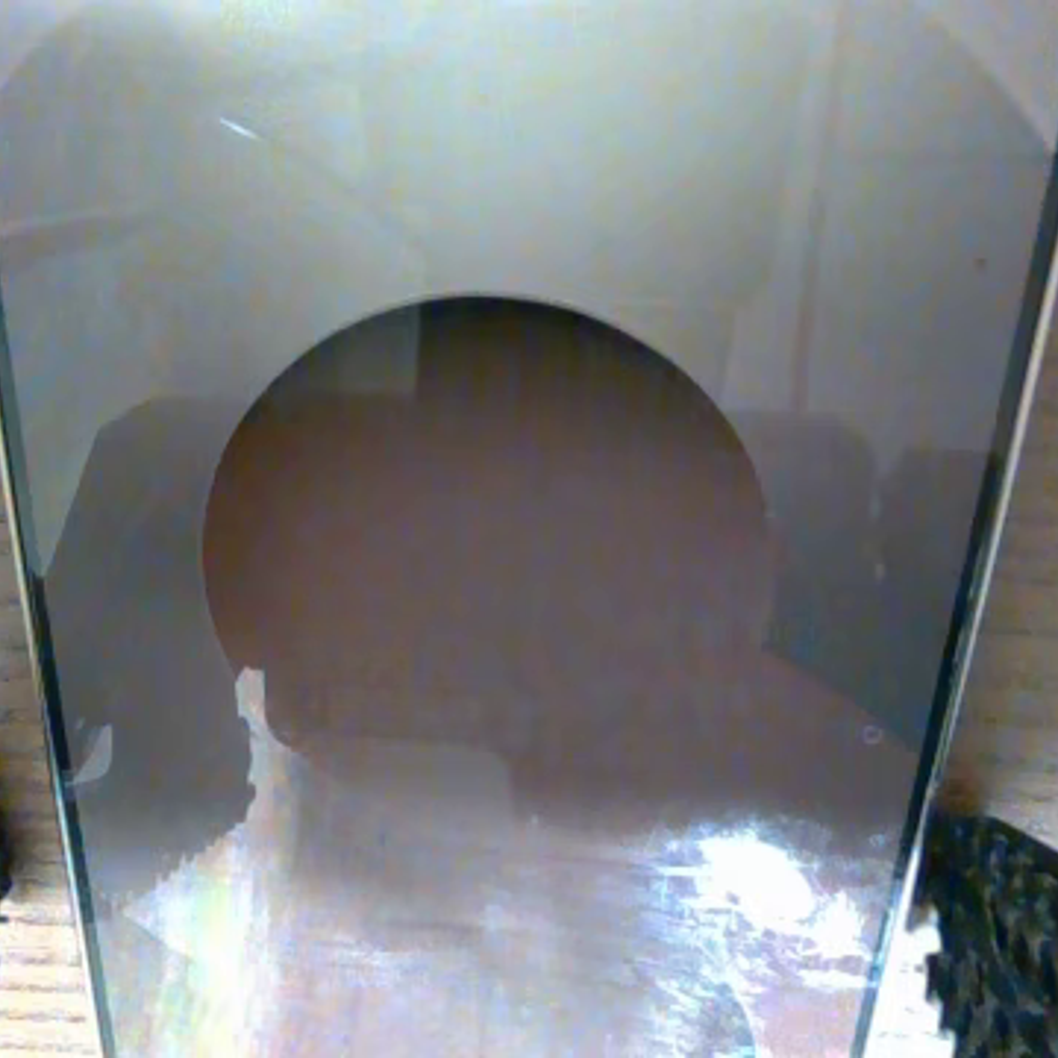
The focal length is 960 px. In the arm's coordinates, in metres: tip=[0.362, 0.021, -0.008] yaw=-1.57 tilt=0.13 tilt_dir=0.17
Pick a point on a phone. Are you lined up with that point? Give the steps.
Phone: pixel (515, 304)
Spot straight below the gripper: (477, 867)
Error right in the picture ≈ 0.003 m
Error up in the picture ≈ 0.056 m
Picture right, in the arm's axes = (cos(yaw), sin(yaw)) = (cos(-1.57), sin(-1.57)) = (0.001, -1.000)
Picture up, in the arm's axes = (-sin(yaw), cos(yaw)) = (1.000, 0.001)
Move = error right × picture right + error up × picture up = 0.003 × (0.001, -1.000) + 0.056 × (1.000, 0.001) = (0.056, -0.003) m
Target = tip + move = (0.362, 0.021) + (0.056, -0.003) = (0.418, 0.018) m
Length of the move = √(0.056² + (-0.003)²) = 0.056 m
Lined up (within 0.02 m)? 0.056 ≥ 0.02, so no
